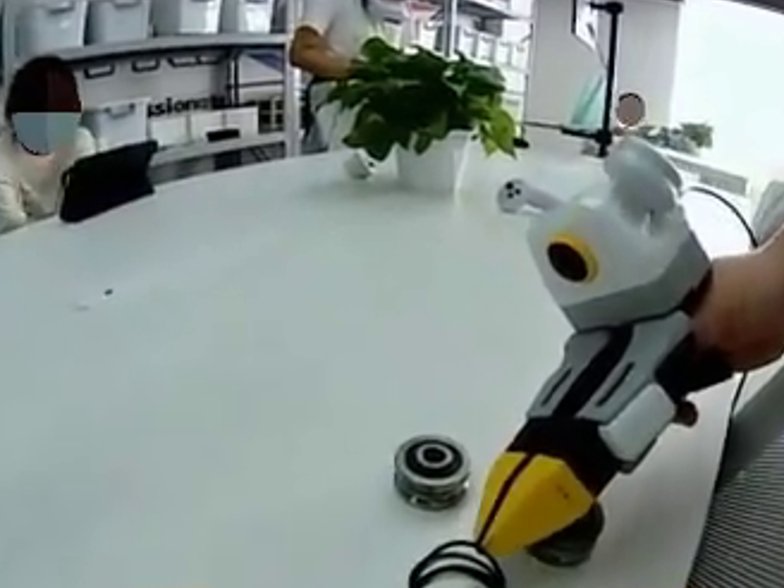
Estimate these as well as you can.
| required jaw opening for the wheel at 433,467 | 41 mm |
| camera-to-wheel at 433,467 distance | 267 mm |
